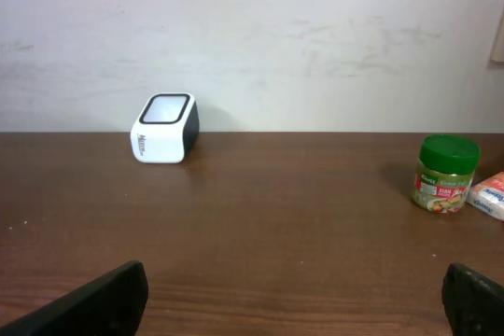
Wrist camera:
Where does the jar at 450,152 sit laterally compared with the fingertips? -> right by 18.2 centimetres
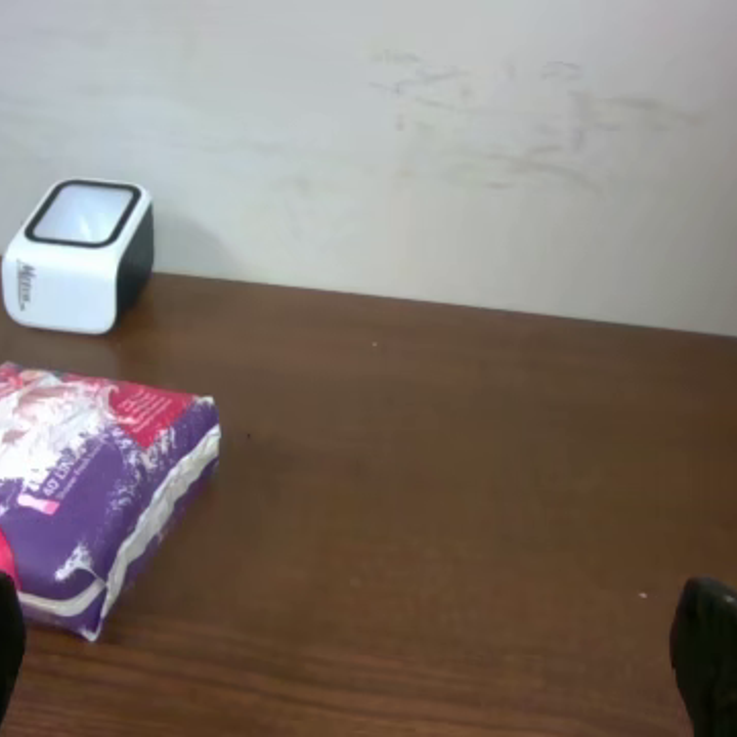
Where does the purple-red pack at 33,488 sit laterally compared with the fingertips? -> left by 12.9 centimetres
